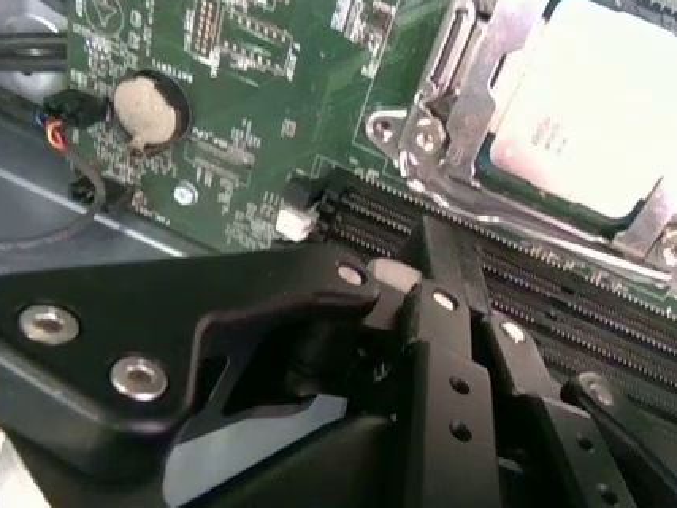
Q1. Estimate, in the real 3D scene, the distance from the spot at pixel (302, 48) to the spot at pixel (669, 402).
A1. 149 mm.

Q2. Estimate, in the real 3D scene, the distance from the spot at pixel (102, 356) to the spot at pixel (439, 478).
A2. 40 mm.

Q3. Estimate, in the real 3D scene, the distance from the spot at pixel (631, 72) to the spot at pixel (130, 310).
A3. 118 mm.

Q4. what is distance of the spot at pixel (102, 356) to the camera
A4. 72 mm.

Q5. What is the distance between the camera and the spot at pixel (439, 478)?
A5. 70 mm.

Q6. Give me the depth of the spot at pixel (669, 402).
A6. 180 mm.

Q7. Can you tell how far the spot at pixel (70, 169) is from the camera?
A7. 227 mm.

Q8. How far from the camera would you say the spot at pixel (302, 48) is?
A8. 171 mm.

